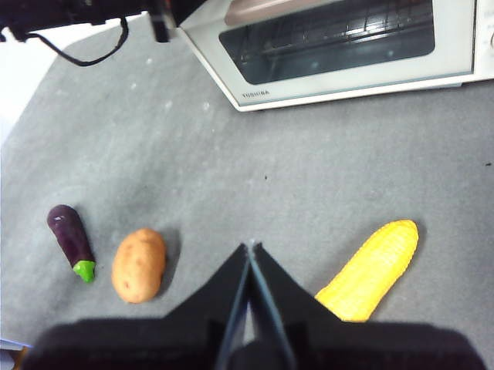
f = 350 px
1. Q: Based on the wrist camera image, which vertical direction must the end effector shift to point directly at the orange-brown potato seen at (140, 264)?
down
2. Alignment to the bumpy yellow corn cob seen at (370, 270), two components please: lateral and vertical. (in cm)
right: 10.4 / down: 10.9
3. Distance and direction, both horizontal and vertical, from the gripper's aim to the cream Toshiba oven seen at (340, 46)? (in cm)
right: 9.5 / up: 7.4
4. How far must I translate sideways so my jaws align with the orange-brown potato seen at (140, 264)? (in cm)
left: 13.5
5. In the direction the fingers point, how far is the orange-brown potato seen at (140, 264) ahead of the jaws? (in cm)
24.2
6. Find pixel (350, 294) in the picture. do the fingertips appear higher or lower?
higher
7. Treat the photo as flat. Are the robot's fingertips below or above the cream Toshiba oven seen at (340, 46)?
below
